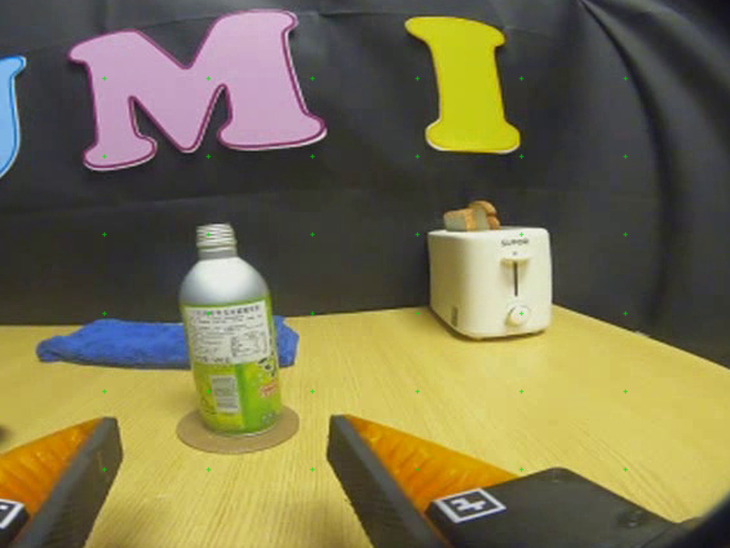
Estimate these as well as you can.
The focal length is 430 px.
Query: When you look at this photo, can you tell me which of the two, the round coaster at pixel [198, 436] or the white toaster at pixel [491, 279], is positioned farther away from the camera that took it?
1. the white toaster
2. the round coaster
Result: 1. the white toaster
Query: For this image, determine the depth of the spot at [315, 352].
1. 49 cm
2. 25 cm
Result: 1. 49 cm
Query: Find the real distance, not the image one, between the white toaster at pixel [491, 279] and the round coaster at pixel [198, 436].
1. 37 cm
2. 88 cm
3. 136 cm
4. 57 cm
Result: 1. 37 cm
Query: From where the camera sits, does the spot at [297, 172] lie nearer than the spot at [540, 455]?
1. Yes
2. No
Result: 2. No
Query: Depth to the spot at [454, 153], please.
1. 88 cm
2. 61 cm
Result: 2. 61 cm
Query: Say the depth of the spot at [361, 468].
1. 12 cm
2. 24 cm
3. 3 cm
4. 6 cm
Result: 1. 12 cm
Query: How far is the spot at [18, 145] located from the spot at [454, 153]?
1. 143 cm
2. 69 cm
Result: 2. 69 cm
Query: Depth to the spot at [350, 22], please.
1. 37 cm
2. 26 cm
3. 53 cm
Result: 3. 53 cm
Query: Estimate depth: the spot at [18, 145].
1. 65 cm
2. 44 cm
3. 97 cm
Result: 2. 44 cm
